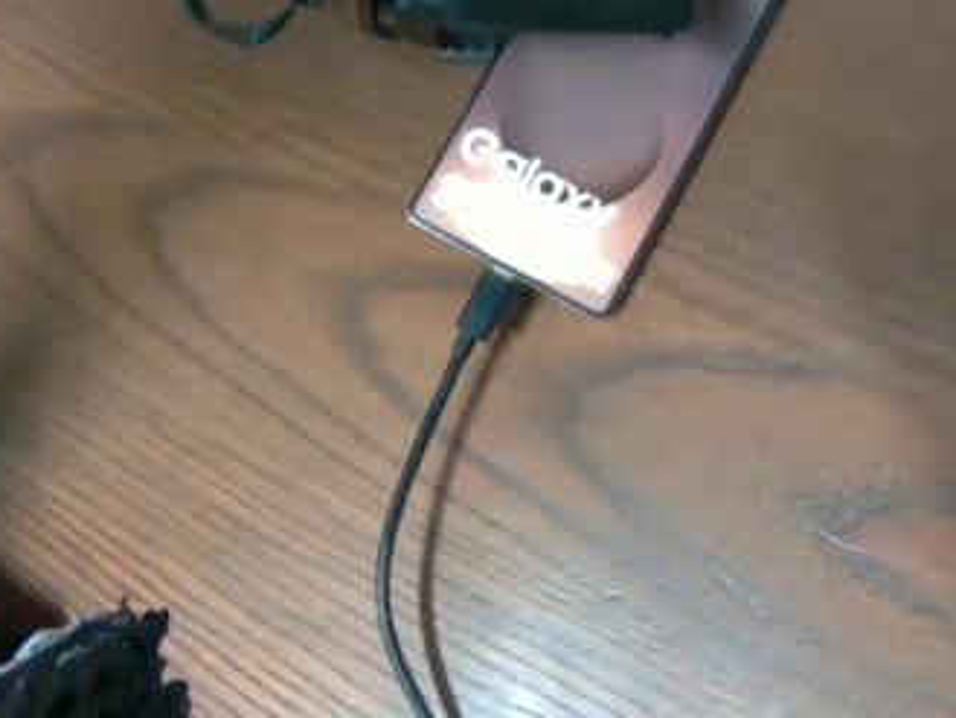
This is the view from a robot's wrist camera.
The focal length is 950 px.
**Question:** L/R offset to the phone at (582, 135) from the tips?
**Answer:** left by 0.3 inches

